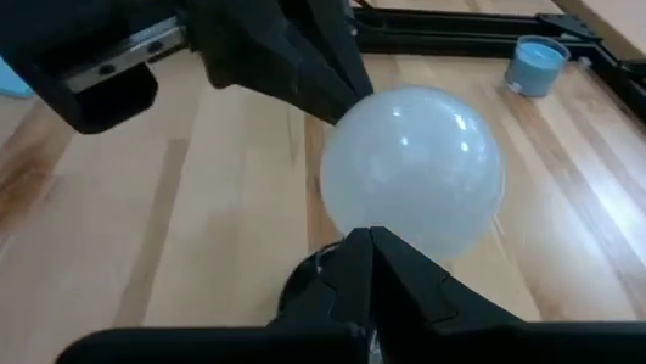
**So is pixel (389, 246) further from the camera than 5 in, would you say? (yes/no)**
No

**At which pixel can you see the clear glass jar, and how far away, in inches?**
I can't answer that: there isn't a clear glass jar in the photo.

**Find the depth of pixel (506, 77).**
15.7 in

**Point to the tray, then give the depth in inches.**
I can't spot any tray.

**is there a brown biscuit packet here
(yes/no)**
No

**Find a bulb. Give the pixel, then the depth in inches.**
(411, 167), 4.8 in

